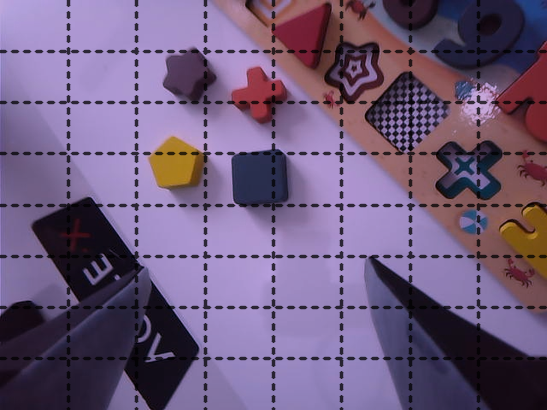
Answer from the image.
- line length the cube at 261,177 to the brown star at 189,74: 9.2 centimetres
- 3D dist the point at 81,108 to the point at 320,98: 19.1 centimetres
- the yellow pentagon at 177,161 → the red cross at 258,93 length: 7.2 centimetres
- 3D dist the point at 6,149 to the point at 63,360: 32.6 centimetres
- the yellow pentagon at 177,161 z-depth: 26.7 centimetres
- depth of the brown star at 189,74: 27.3 centimetres
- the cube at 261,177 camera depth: 25.0 centimetres
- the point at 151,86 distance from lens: 29.3 centimetres
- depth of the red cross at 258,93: 25.9 centimetres
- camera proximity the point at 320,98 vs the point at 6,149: The point at 320,98
